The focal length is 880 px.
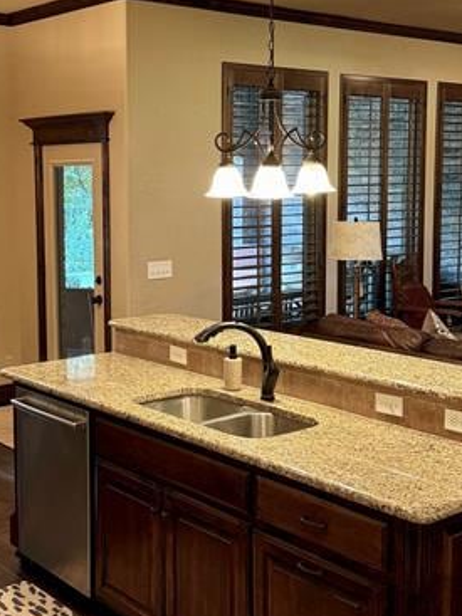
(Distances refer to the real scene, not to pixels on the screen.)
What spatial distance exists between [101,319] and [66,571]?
2.66m

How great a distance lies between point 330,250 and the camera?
7.32m

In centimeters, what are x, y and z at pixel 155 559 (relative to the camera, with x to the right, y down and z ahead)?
(-29, 95, 336)

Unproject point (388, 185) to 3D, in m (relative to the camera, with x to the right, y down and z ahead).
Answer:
(1.39, -1.09, 7.88)

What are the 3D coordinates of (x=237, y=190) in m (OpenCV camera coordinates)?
(0.02, -0.46, 3.45)

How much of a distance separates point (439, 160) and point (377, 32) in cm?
141

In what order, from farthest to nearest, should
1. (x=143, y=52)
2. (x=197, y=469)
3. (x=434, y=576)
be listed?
(x=143, y=52) → (x=197, y=469) → (x=434, y=576)

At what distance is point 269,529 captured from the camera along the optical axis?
2.88m

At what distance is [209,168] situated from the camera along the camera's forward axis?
6428mm

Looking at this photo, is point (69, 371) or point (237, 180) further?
point (69, 371)

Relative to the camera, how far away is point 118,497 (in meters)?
3.52

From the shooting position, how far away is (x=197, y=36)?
6224 mm

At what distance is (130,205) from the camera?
5.95 meters

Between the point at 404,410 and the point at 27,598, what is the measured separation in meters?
1.93

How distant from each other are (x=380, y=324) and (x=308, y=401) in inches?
82.3

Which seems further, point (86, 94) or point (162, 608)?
point (86, 94)

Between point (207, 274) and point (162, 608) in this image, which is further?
point (207, 274)

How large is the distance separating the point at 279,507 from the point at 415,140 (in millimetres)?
5847

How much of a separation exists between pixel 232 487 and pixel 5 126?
4.76 meters

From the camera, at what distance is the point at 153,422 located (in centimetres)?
328

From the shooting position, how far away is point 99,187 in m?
6.13

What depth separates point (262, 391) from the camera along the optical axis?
359 centimetres

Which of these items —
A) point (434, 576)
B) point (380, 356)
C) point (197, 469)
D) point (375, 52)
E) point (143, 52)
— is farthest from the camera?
point (375, 52)
